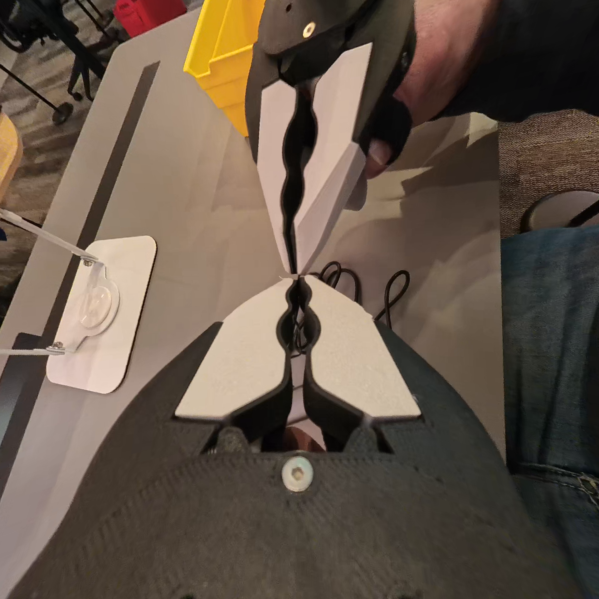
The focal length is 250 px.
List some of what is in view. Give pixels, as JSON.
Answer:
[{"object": "clear mount", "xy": [100, 311]}]

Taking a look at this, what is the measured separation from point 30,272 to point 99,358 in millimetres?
296

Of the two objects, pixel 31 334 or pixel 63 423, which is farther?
pixel 31 334

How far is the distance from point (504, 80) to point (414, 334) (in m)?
0.193

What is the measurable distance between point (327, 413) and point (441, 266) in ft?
0.697

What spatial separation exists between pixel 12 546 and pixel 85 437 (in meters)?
0.162

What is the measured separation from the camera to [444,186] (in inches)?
9.81

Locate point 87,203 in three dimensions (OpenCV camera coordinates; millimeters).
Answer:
(-398, -180, 471)

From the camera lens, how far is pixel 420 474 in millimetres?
49

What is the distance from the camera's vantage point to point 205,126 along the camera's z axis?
40.7cm

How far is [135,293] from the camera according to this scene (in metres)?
0.358

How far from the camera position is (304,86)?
0.141 m

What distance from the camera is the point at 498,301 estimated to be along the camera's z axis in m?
0.209

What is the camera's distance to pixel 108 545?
41mm

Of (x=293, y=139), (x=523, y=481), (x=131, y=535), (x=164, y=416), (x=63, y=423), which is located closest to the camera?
(x=131, y=535)

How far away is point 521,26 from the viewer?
15.1 centimetres

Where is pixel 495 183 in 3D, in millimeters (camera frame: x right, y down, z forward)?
(182, -107, 233)

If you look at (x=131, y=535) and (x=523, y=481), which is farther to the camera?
(x=523, y=481)
